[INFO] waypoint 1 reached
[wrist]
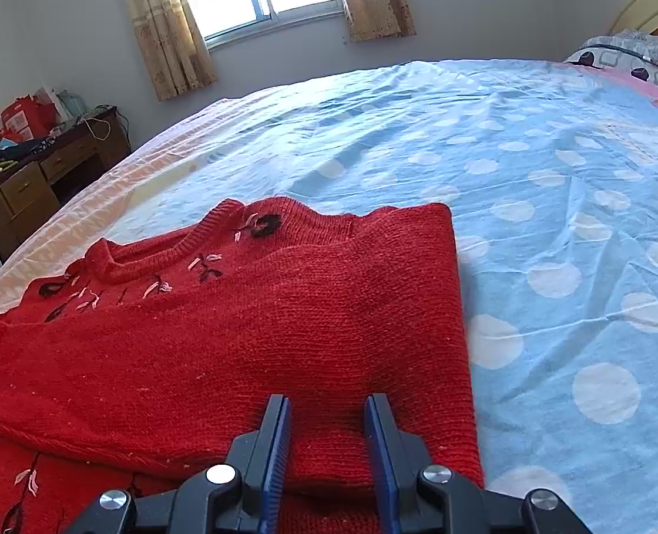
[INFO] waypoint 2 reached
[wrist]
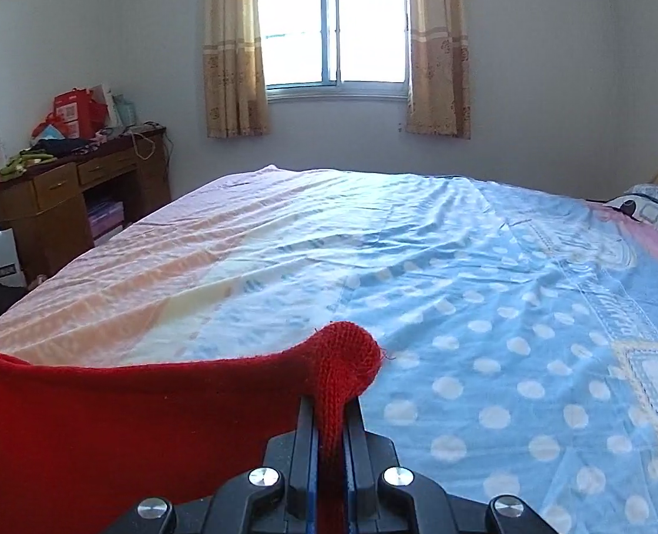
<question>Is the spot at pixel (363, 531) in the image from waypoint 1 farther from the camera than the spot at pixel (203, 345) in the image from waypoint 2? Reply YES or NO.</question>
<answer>NO.</answer>
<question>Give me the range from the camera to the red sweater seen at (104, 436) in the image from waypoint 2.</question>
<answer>Around 138 mm.</answer>
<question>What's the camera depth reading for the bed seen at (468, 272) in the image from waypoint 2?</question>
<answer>Around 534 mm.</answer>
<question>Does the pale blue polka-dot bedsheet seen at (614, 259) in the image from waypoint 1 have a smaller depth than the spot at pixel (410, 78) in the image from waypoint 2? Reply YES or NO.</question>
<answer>YES.</answer>
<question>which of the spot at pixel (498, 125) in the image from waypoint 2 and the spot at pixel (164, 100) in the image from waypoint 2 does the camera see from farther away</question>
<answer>The spot at pixel (164, 100) in the image from waypoint 2.</answer>
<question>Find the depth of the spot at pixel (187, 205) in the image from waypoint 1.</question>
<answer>Around 355 mm.</answer>
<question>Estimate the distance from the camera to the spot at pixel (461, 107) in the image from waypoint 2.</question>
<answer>Around 1685 mm.</answer>
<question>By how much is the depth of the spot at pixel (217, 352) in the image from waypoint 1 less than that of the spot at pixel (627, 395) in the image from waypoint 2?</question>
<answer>129 mm.</answer>
